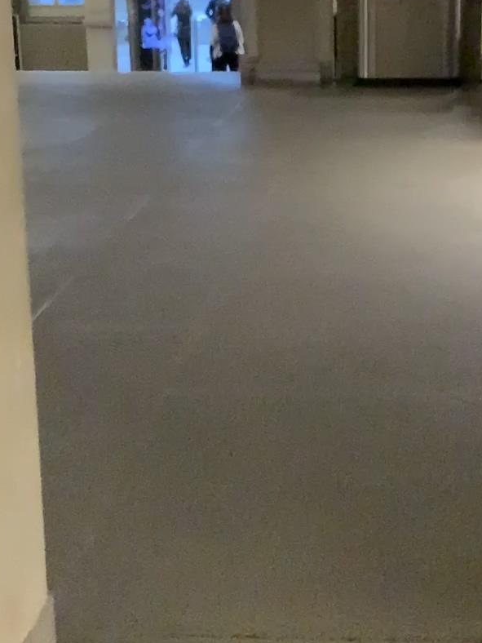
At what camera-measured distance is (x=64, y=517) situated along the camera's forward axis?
366cm

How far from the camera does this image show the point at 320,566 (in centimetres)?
335

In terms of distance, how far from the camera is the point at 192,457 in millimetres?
4050

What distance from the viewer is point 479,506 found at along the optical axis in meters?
3.65
